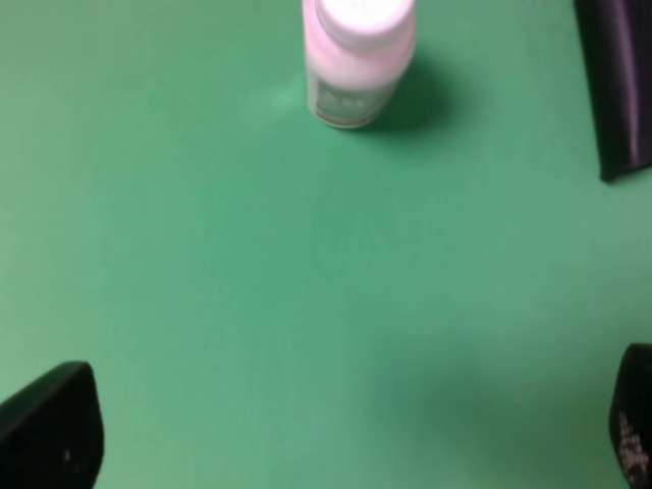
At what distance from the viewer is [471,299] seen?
1.314ft

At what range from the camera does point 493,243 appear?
1.317 ft

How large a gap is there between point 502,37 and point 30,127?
30.7cm

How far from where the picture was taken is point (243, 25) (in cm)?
39.9

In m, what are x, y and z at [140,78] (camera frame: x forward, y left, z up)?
(0.396, 0.117, 0.103)

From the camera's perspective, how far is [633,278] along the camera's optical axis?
0.404m

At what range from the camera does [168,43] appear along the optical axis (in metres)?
0.397

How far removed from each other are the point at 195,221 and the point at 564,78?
25.6 cm

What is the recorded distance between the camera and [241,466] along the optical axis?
395mm

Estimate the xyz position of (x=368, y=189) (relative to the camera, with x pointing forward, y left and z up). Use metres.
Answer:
(0.399, -0.028, 0.033)

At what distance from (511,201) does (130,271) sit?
24.8 cm

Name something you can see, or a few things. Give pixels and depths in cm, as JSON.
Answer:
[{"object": "case", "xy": [616, 86], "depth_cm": 37.6}, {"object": "bottle", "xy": [357, 61], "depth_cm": 28.1}]

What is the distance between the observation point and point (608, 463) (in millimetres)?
402

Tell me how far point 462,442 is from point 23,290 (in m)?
0.293

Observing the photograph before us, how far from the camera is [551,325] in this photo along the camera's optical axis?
1.318 feet
